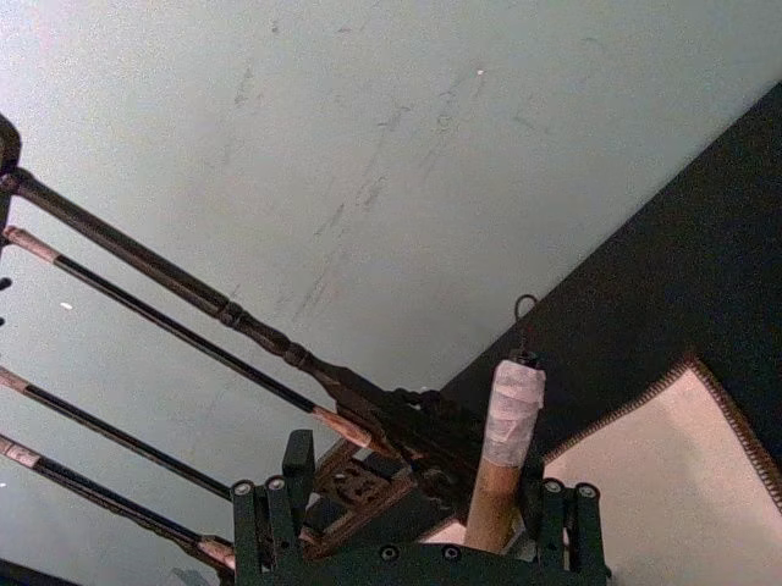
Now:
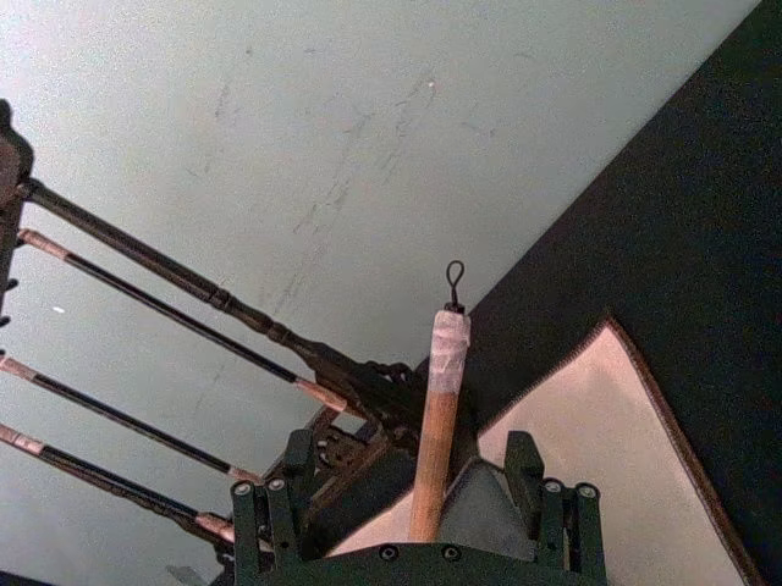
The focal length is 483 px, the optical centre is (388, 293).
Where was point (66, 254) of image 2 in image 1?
[56, 256]
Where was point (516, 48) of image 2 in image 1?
[582, 30]
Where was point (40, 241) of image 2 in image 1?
[27, 240]
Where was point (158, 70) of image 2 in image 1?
[173, 50]
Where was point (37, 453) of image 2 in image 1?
[31, 466]
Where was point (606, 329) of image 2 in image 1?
[690, 372]
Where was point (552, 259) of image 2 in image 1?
[613, 276]
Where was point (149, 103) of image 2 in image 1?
[163, 87]
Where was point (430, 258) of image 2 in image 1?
[468, 268]
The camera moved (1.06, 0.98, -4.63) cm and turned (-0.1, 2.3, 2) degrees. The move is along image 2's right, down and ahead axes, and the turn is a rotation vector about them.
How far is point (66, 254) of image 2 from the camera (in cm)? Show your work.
In image 1: (56, 256)
Lens distortion: small
With the camera's turn undone = (56, 256) rotated by (0.1, -2.3, -2) degrees = (25, 266)
Parallax in x = 25 - 66 = -41 px
Pixels from centre = 25 - 388 = -363 px
Depth = (focal length * move right - pixels from centre * move ahead) / parallax = (483 * 1.06 - (-363) * (-4.63)) / (-41) = (511.98 - 1680.69) / (-41) = -1168.71 / (-41) = 28.5 cm
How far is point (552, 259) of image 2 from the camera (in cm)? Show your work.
In image 1: (613, 276)
Lens distortion: small
With the camera's turn undone = (613, 276) rotated by (0.1, -2.3, -2) degrees = (589, 268)
Parallax in x = 589 - 552 = 37 px
Pixels from centre = 589 - 388 = 201 px
Depth = (focal length * move right - pixels from centre * move ahead) / parallax = (483 * 1.06 - 201 * (-4.63)) / 37 = (511.98 - (-930.63)) / 37 = 1442.61 / 37 = 39.0 cm
